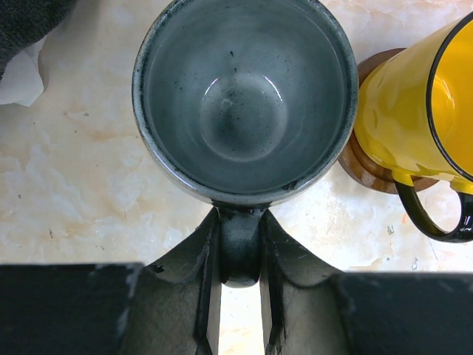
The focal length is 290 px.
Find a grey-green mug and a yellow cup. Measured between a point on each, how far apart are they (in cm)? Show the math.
Grey-green mug: at (245, 84), depth ~ 13.0 cm
Yellow cup: at (414, 122), depth ~ 14.0 cm
Gap in the image plane ~ 8.5 cm
Depth gap = 14.0 - 13.0 = 1.0 cm
Distance = sqrt(gap in the image plane**2 + depth gap**2) = sqrt(8.5**2 + 1.0**2) = 8.6 cm
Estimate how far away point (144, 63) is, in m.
0.10
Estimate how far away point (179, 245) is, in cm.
9.6
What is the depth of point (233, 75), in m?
0.13
